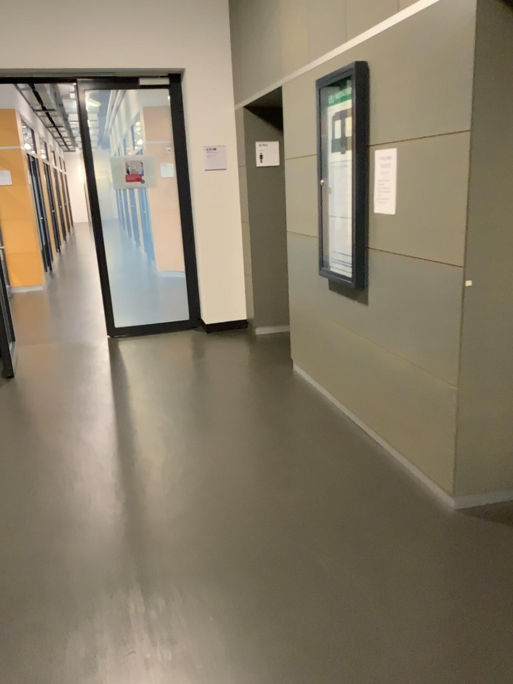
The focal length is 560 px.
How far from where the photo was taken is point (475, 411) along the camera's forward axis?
92.8 inches

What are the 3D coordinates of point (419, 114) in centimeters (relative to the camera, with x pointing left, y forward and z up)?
(-69, 237, 92)

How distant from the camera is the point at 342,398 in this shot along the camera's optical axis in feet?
11.8

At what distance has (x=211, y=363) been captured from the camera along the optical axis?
4688mm

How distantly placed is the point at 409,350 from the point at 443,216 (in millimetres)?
700

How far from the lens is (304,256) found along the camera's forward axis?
3943 mm

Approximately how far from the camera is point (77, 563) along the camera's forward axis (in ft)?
7.46

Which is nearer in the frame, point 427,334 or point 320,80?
point 427,334

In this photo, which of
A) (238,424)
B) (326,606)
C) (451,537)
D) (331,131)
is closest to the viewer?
(326,606)

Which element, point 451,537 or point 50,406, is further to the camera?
point 50,406

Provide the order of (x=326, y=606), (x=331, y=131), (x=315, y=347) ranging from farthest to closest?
1. (x=315, y=347)
2. (x=331, y=131)
3. (x=326, y=606)

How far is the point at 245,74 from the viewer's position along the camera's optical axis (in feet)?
15.8

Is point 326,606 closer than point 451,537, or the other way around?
point 326,606

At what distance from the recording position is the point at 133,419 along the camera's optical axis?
3.66m

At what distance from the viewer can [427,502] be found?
8.41 feet

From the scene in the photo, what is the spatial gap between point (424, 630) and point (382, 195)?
1.90 m

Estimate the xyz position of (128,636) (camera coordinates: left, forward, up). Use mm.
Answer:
(427, 1893, -1012)

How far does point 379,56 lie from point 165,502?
233 centimetres

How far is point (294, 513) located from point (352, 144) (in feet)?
6.11

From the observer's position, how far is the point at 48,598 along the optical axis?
2.09m

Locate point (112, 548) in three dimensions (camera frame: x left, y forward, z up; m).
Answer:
(0.60, 2.37, -0.89)

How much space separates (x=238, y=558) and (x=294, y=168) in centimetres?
262

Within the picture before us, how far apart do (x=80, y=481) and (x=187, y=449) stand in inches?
23.9
